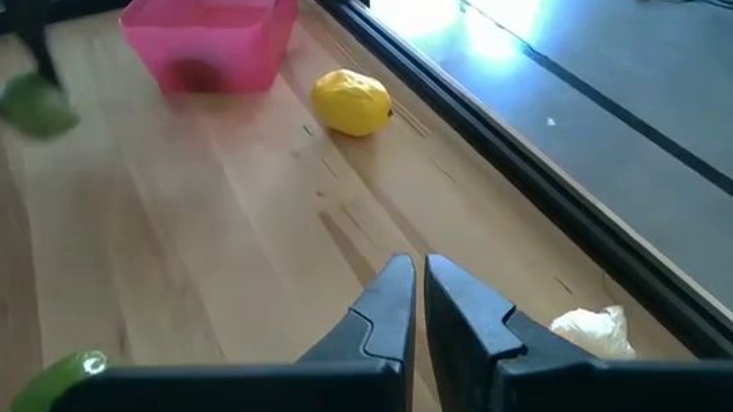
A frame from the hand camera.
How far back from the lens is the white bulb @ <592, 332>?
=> Approximately 21.3cm.
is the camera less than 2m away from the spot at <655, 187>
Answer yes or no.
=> Yes
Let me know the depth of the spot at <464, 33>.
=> I'd estimate 214.7cm.
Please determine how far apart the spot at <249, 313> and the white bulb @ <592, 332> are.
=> About 19.0cm apart.
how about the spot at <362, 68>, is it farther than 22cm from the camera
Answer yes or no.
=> Yes
